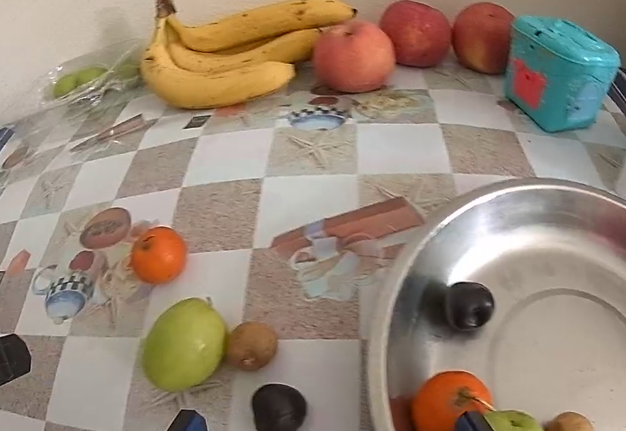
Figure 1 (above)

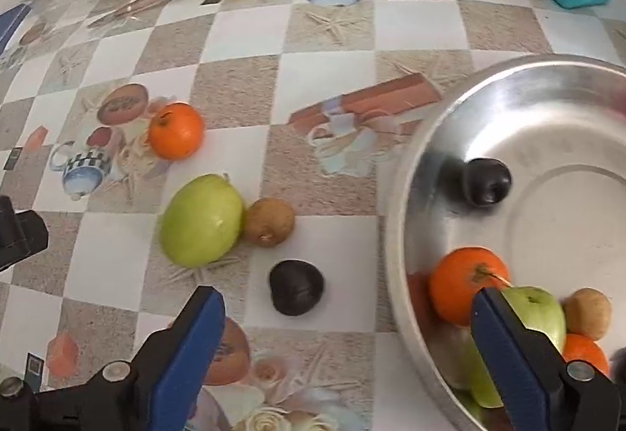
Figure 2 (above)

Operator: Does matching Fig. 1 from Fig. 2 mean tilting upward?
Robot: Yes
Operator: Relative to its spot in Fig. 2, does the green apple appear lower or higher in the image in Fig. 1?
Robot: Lower
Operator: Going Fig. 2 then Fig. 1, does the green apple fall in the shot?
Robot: Yes
